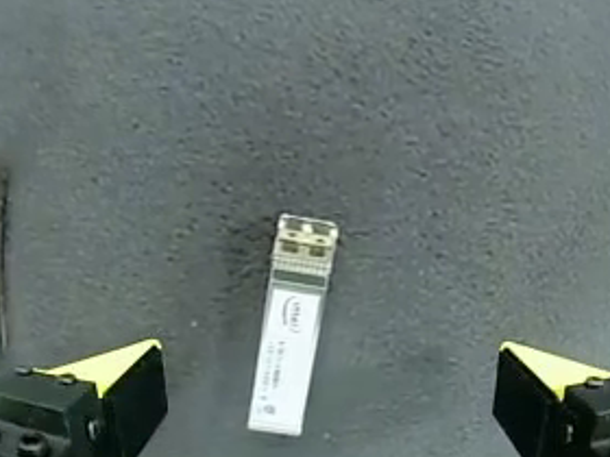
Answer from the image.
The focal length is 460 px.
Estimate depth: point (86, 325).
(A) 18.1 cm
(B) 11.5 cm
B
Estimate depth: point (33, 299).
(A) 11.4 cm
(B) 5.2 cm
A
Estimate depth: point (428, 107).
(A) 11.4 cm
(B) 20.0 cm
A
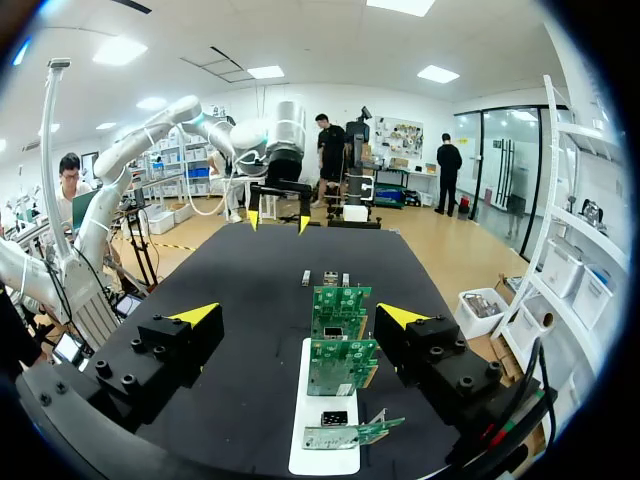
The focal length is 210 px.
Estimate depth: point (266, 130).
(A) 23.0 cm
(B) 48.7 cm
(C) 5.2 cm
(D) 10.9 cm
B
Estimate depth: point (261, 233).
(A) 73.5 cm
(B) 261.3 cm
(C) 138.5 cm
A
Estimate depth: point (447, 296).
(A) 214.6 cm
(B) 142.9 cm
B
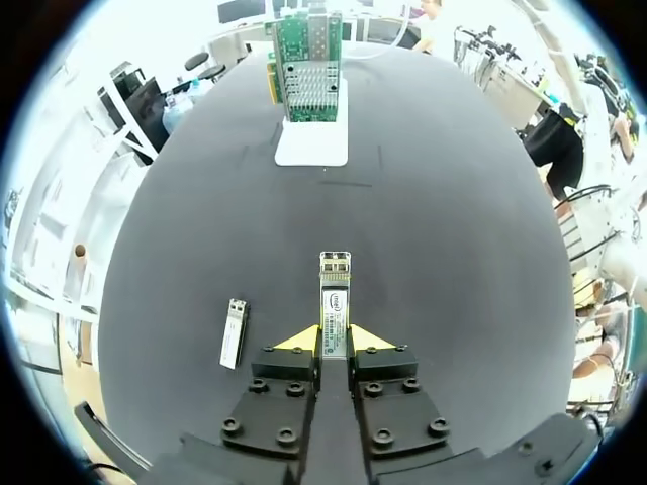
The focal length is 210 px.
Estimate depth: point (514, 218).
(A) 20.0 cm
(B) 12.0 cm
A
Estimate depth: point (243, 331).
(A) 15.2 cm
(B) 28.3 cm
A
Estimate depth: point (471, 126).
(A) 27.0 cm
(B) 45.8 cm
A
